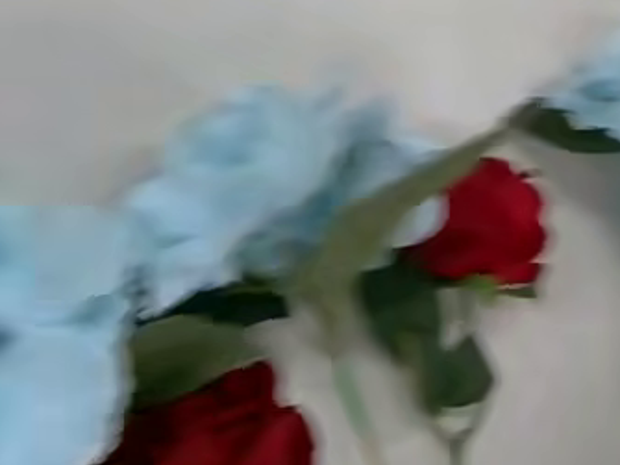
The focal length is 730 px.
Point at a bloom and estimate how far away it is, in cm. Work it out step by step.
Pixel: (495, 219)
Edge pixels: (465, 276), (529, 178)
Size in the image = √((529 − 465)² + (276 − 178)²) = 117 px
Physical size ≈ 5.9 cm
Depth = focal length × physical size ÷ size in the image = 730 × 5.9 ÷ 117 = 36.8 cm
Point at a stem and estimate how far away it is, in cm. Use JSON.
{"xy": [345, 380], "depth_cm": 35.6}
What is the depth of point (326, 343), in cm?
35.6
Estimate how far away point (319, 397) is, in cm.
34.8
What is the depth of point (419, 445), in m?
0.372
